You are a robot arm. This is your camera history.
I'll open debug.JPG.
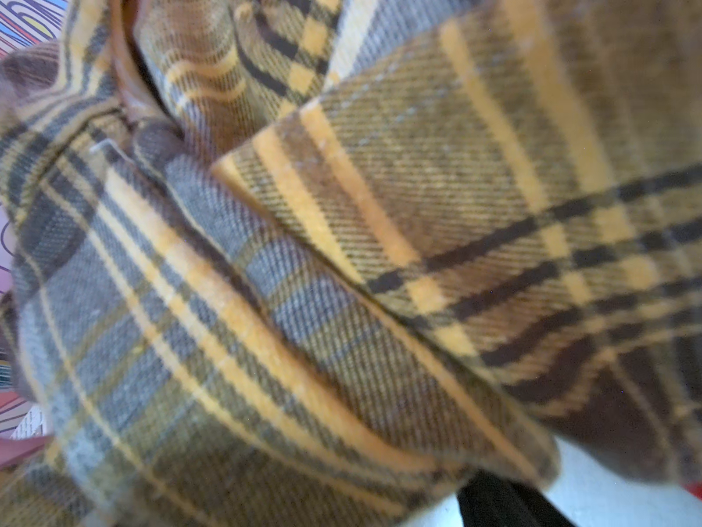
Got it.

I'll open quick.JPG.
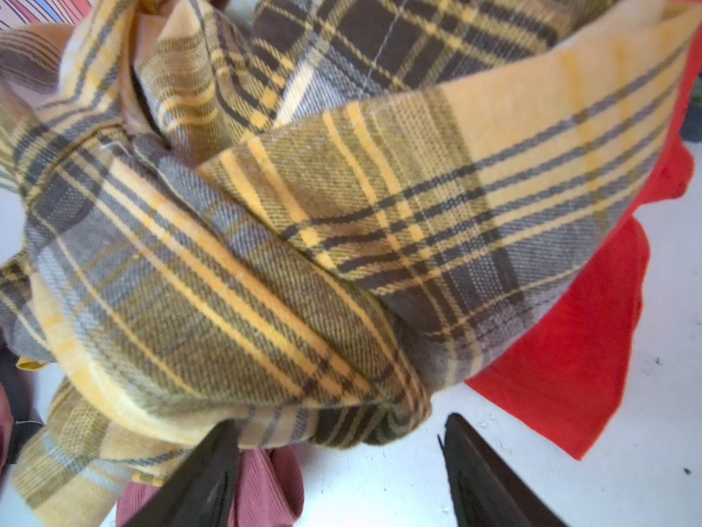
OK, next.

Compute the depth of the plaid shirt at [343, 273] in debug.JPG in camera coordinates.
5.9 centimetres
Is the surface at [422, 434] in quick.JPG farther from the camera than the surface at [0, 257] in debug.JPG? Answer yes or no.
no
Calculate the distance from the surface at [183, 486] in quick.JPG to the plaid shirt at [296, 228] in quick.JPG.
6.8 centimetres
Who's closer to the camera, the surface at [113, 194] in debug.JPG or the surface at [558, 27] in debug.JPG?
the surface at [558, 27] in debug.JPG
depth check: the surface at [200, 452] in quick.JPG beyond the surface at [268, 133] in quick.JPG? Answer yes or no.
no
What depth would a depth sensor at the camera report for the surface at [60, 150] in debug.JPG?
7.2 centimetres
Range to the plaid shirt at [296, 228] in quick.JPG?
9.6 centimetres
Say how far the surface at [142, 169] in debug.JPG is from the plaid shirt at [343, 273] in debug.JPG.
5.3 centimetres
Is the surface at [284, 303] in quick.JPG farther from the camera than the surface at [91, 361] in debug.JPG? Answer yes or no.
yes
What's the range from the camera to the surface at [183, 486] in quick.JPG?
6.4 centimetres
